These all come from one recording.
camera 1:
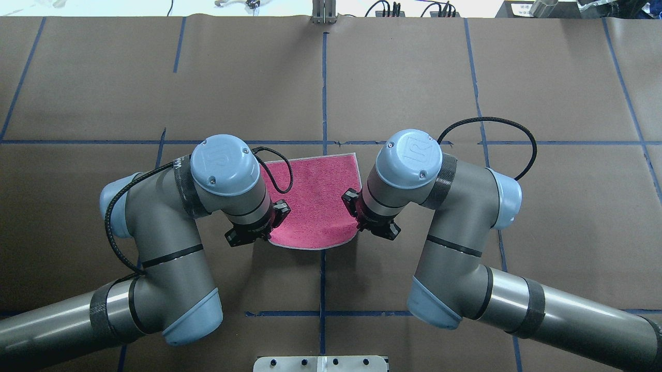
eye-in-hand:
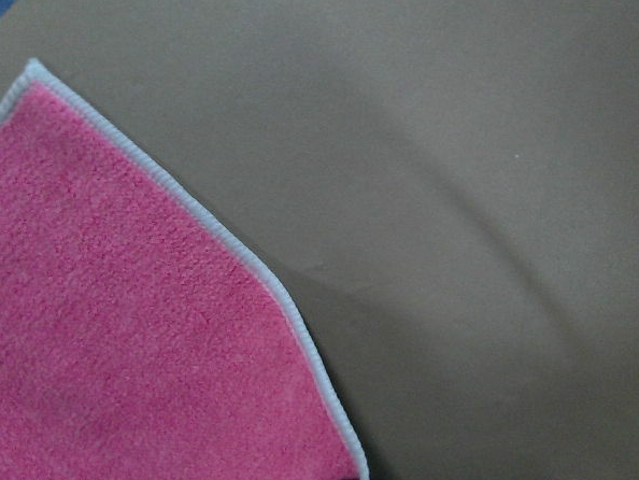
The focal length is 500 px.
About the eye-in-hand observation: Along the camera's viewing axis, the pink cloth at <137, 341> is 20.9 centimeters out.
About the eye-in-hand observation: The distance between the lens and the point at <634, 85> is 18.9 centimeters.
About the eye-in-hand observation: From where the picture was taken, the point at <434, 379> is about 20.5 centimeters away.
